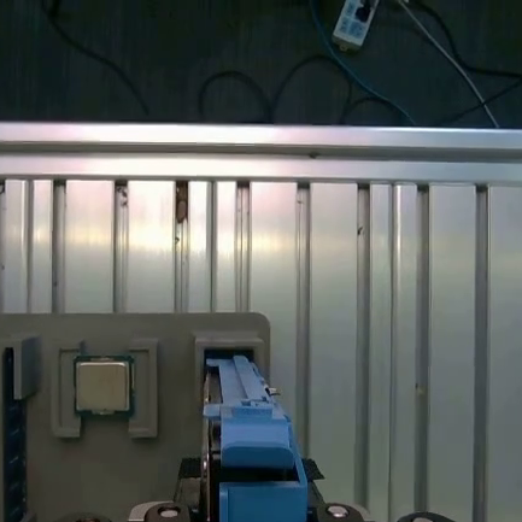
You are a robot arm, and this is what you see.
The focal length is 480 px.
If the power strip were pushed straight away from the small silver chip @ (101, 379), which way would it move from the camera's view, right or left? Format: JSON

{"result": "right"}

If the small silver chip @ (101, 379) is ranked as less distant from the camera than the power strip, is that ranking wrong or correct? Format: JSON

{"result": "correct"}

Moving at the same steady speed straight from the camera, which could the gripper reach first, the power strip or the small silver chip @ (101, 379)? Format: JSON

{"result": "the small silver chip"}

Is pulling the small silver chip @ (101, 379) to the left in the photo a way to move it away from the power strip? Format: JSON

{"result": "yes"}

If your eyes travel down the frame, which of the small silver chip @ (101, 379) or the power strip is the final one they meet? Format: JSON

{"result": "the small silver chip"}

